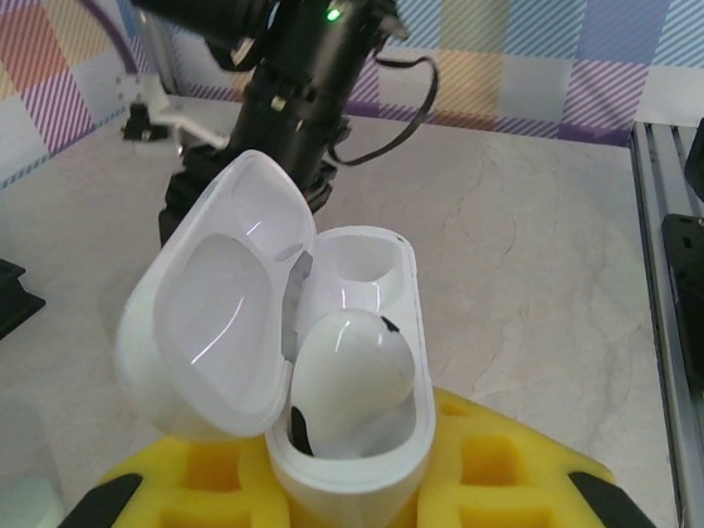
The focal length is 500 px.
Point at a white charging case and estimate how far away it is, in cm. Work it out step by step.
Location: (219, 314)
Edge pixels: (156, 259), (434, 425)
Size in pixels = sqrt((434 - 156)^2 + (425 - 259)^2) = 324 px
Physical size ≈ 3.8 cm
Depth = focal length * physical size / size in pixels = 500 * 3.8 / 324 = 5.9 cm
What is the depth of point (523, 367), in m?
0.359
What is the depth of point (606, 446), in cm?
31.0
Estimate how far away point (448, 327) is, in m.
0.392
